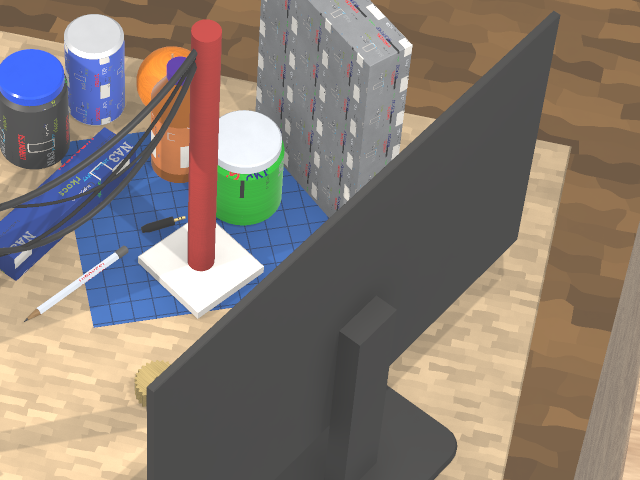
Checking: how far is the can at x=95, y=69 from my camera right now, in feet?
It's about 9.0ft away.
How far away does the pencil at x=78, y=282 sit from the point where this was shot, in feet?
Approximately 8.8ft.
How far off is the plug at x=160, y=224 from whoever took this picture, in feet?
8.9ft.
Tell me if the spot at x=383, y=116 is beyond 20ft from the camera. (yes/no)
no
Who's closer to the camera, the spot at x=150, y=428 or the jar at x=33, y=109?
the spot at x=150, y=428
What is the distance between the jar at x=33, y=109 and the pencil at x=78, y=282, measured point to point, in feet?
Just about 0.6ft.
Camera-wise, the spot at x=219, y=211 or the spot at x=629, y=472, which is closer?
It looks like the spot at x=629, y=472 is nearer.
